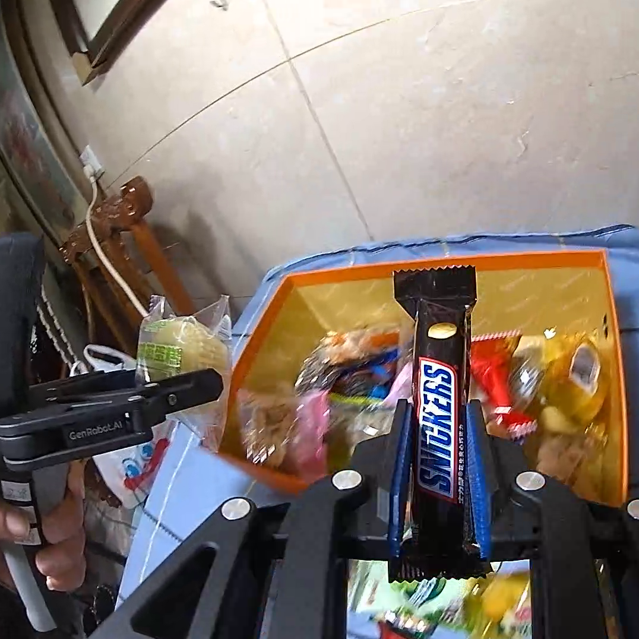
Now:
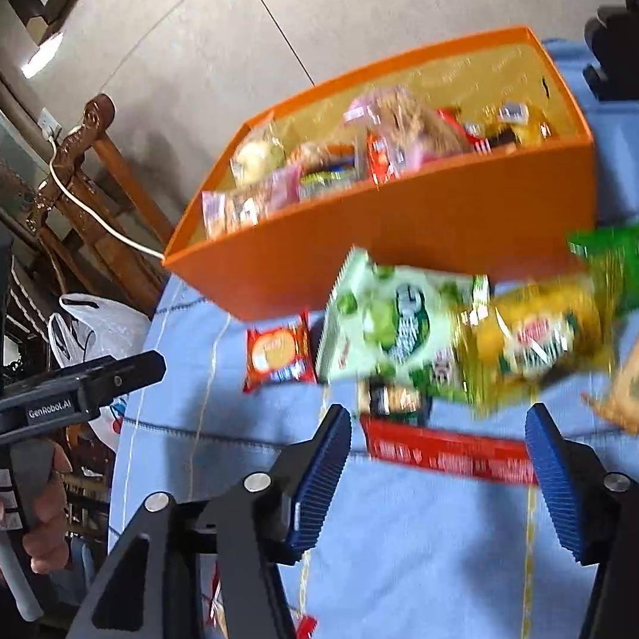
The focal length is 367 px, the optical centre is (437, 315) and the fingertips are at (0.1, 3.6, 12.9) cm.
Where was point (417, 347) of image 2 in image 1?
[433, 595]
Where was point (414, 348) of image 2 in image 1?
[430, 596]
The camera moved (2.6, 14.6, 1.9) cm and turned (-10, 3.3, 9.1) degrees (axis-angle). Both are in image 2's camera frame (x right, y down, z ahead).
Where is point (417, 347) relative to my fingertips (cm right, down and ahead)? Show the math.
In image 1: (433, 595)
Lens distortion: too large to triangulate
Estimated depth ≈ 22.6 cm
Right of the camera = (x - centre x) * depth / focal length = (417 - 437) * 22.6 / 367 = -1.2 cm
Down from the camera = (y - centre y) * depth / focal length = (347 - 315) * 22.6 / 367 = 2.0 cm
Offset = (right, down, depth) - fingertips = (-1.2, 2.0, 22.6) - (0.1, 3.6, 12.9) = (-1.3, -1.6, 9.7) cm
Between the fingers? no
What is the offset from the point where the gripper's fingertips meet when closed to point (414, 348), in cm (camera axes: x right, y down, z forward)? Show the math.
In image 1: (430, 596)
Lens distortion: too large to triangulate
Estimated depth ≈ 22.5 cm
Right of the camera = (x - centre x) * depth / focal length = (414 - 437) * 22.5 / 367 = -1.4 cm
Down from the camera = (y - centre y) * depth / focal length = (348 - 315) * 22.5 / 367 = 2.0 cm
Offset = (right, down, depth) - fingertips = (-1.4, 2.0, 22.5) - (0.1, 3.6, 12.9) = (-1.5, -1.6, 9.6) cm
Between the fingers? no
